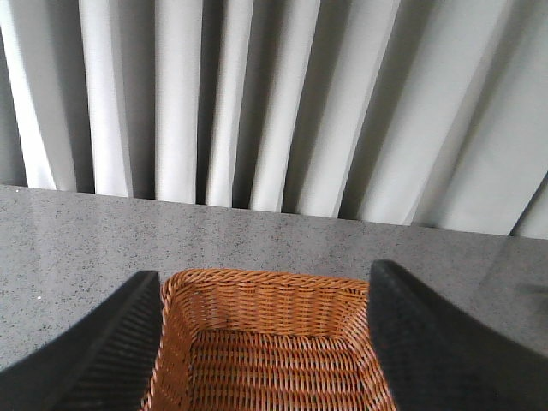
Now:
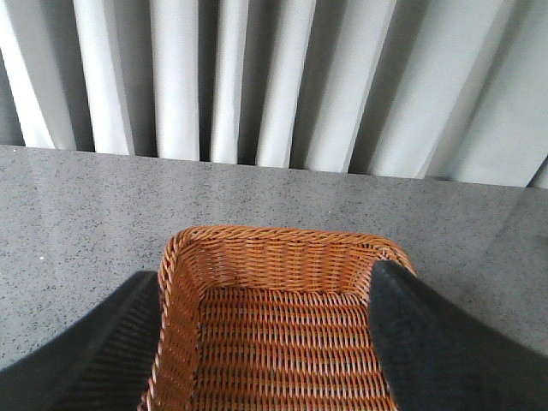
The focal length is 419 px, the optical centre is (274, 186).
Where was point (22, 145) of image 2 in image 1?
[25, 186]
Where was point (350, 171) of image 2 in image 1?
[340, 217]
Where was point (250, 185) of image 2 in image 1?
[243, 228]
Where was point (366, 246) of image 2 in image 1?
[354, 291]
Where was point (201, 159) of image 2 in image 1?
[197, 202]
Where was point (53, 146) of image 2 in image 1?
[55, 187]
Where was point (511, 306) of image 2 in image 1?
hidden
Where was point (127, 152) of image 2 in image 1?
[125, 194]
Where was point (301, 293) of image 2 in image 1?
[291, 337]
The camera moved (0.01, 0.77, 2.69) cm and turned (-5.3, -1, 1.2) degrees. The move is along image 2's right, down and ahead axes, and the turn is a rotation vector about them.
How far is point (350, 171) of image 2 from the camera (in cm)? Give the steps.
In image 1: (340, 217)
Lens distortion: small
With the camera's turn undone = (340, 217) rotated by (5.3, 1, -1.2) degrees = (348, 177)
Parallax in y = 177 − 171 = 6 px, too small to triangulate
Estimated depth ≈ 69.9 cm
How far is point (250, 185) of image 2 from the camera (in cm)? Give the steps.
In image 1: (243, 228)
Lens distortion: small
With the camera's turn undone = (243, 228) rotated by (5.3, 1, -1.2) degrees = (251, 190)
Parallax in y = 190 − 185 = 5 px, too small to triangulate
Estimated depth ≈ 60.6 cm
